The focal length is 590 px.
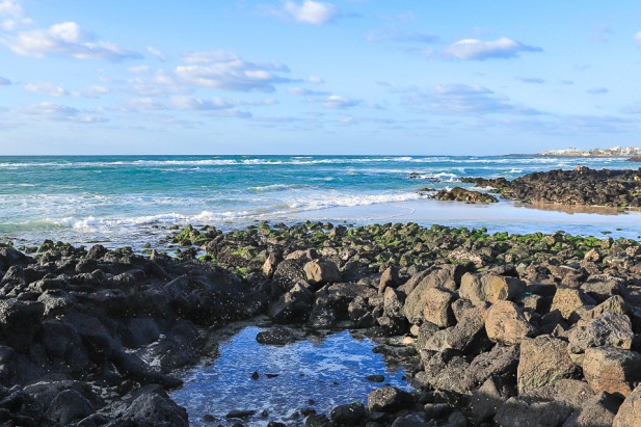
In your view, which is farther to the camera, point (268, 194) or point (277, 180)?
point (277, 180)

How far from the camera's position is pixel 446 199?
146 ft

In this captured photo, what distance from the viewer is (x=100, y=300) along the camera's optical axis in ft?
37.3

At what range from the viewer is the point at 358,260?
17.1 metres

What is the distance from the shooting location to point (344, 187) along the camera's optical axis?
57.1 metres

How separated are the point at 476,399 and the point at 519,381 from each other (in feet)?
2.18

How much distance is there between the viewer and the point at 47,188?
165 ft

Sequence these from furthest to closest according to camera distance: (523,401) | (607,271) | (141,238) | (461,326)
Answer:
(141,238)
(607,271)
(461,326)
(523,401)

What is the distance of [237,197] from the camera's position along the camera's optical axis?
4449cm

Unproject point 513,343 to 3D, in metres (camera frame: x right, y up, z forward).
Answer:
(3.05, -2.05, 9.32)

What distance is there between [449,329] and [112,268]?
310 inches

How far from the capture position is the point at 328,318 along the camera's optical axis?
13.0m

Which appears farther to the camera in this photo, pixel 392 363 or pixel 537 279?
pixel 537 279

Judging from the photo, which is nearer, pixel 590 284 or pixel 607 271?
pixel 590 284

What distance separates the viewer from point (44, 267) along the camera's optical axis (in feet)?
44.6

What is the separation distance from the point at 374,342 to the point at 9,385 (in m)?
6.49

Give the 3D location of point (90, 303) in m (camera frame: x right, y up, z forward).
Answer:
(-4.31, -1.70, 11.26)

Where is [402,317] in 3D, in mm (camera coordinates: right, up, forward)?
(1740, -2196, 12538)

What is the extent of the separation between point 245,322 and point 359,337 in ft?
8.82

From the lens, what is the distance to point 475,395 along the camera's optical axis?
27.6ft

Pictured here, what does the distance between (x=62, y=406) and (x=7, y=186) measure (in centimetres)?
5164

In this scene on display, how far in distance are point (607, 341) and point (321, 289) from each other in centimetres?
739

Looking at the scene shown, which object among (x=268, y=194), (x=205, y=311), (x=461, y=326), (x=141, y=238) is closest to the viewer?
(x=461, y=326)
